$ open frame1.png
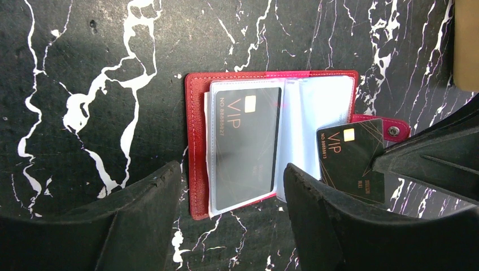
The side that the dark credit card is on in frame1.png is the right.
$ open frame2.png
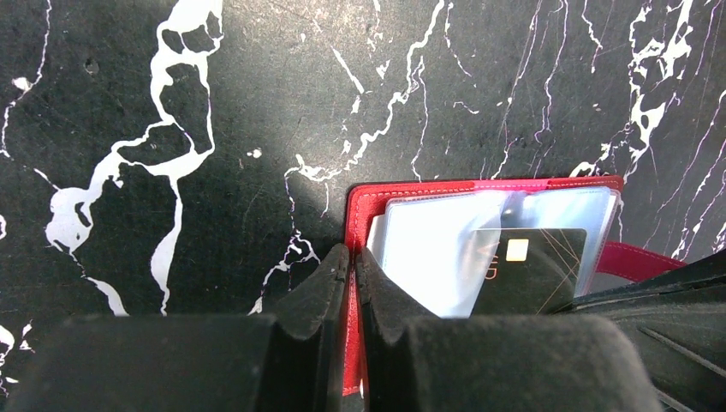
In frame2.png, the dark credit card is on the right.
